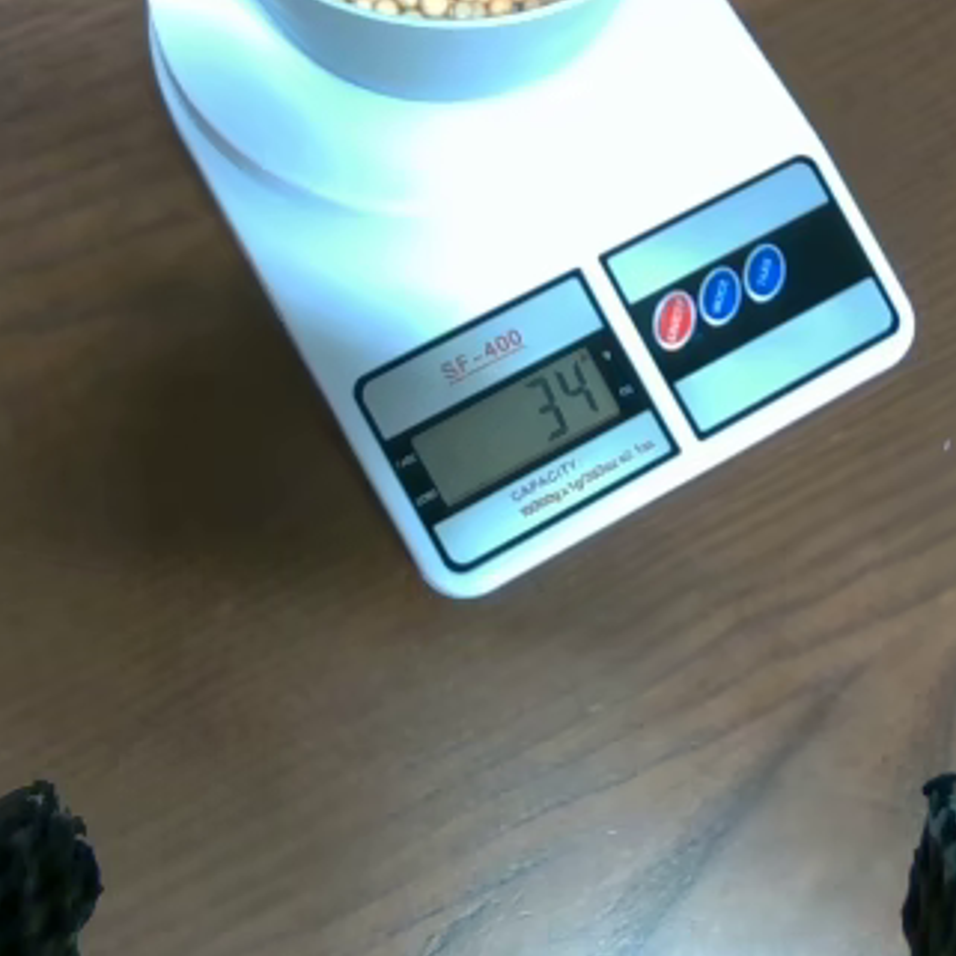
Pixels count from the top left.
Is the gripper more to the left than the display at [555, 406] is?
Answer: yes
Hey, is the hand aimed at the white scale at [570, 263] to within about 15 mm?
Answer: no
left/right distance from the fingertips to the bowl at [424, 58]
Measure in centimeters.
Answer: left by 1.8 cm
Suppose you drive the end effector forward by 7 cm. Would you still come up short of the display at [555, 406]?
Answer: yes
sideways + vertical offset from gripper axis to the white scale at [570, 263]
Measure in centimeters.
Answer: right by 1.7 cm / up by 2.0 cm
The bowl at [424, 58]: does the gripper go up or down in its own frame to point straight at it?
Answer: up
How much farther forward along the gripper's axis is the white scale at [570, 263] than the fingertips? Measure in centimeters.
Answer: roughly 18.5 cm
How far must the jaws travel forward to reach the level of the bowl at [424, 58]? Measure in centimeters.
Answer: roughly 15.9 cm
